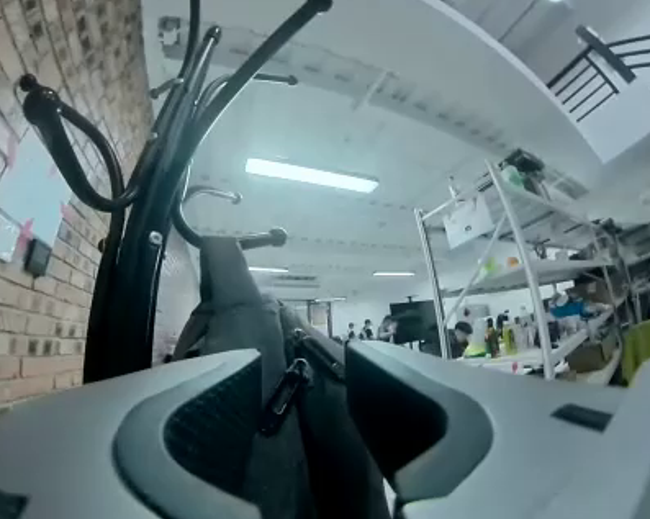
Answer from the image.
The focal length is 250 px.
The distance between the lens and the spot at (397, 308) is 12.1 feet.
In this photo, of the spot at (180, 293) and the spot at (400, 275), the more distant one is the spot at (400, 275).
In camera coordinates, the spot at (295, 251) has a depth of 12.7 feet.
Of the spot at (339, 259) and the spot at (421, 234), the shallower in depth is the spot at (421, 234).
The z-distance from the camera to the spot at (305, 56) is 4.1 feet.
